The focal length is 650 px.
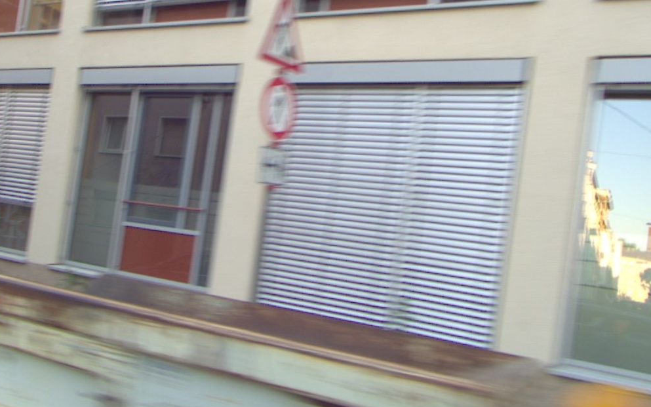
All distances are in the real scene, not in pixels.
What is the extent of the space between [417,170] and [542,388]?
2.24 m

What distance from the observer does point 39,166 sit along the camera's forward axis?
8838 mm

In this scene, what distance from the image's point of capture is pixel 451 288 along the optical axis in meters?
6.39

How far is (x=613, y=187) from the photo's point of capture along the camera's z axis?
1137 centimetres

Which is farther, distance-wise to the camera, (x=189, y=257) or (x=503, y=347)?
(x=189, y=257)

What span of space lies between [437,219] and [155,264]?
3550 millimetres

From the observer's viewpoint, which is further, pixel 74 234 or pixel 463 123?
pixel 74 234

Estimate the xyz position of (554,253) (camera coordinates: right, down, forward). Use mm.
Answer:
(1990, 431, 6047)

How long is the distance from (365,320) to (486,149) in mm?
1981

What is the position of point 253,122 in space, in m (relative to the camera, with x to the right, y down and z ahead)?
(-0.84, -0.89, 7.39)

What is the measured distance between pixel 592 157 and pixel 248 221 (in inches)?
136

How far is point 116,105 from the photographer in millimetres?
9553

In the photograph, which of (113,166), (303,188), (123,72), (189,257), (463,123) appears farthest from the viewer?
(113,166)

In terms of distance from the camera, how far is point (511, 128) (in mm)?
6351

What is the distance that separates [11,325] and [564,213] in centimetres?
701

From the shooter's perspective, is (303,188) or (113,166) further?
(113,166)

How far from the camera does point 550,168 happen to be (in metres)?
6.14

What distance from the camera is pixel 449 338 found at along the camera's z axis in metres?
6.30

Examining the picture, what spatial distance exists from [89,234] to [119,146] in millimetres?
15274

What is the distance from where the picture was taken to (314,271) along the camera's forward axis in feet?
22.7

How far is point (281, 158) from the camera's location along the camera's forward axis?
6.14 m

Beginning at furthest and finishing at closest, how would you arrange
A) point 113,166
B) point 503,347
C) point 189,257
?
point 113,166, point 189,257, point 503,347

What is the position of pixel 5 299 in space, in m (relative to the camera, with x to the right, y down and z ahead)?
(-4.41, 1.27, 8.40)
